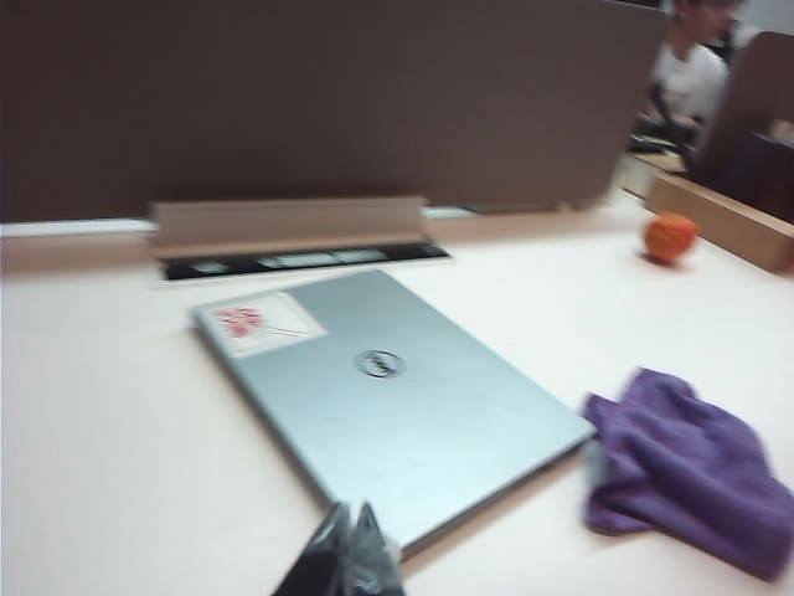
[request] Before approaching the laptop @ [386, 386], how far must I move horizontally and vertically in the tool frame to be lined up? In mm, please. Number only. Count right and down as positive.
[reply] (-12, 224)
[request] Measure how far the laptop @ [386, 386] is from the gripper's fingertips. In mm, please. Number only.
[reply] 395
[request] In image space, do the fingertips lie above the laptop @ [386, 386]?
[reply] no
